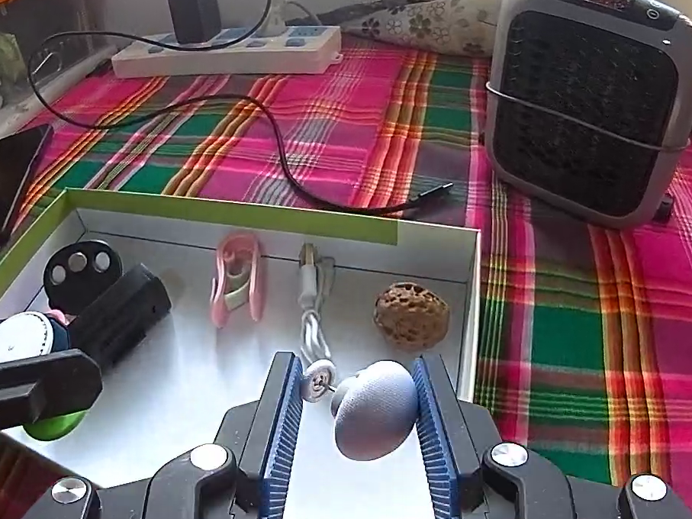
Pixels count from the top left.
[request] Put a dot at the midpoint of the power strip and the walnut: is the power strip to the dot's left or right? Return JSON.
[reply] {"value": "left"}
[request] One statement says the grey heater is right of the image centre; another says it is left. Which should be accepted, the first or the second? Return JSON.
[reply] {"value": "the first"}
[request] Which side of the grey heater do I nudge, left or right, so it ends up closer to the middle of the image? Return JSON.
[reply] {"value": "right"}
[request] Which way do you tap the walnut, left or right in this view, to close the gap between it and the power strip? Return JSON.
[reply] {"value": "left"}
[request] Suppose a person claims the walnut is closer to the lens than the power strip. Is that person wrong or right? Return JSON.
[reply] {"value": "right"}
